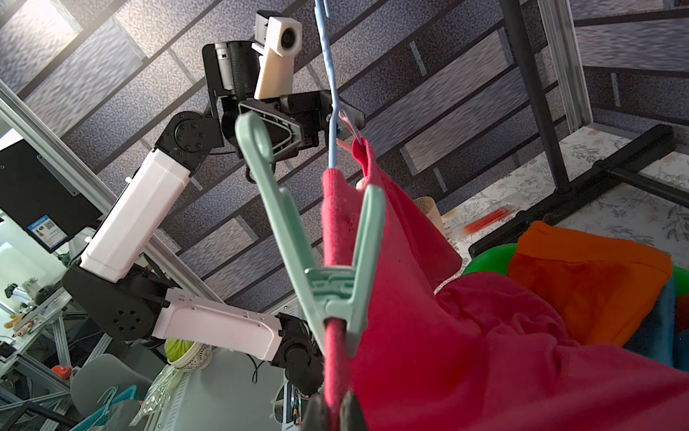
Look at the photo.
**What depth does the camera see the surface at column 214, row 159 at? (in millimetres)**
The surface at column 214, row 159 sits about 733 millimetres away.

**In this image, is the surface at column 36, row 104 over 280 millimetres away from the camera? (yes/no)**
yes

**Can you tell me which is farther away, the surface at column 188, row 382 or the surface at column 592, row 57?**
Probably the surface at column 188, row 382.

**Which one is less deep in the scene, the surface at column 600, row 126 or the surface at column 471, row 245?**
The surface at column 471, row 245, it seems.

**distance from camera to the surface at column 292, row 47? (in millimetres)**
358 millimetres, roughly.

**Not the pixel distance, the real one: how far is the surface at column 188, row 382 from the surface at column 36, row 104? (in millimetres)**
~716 millimetres

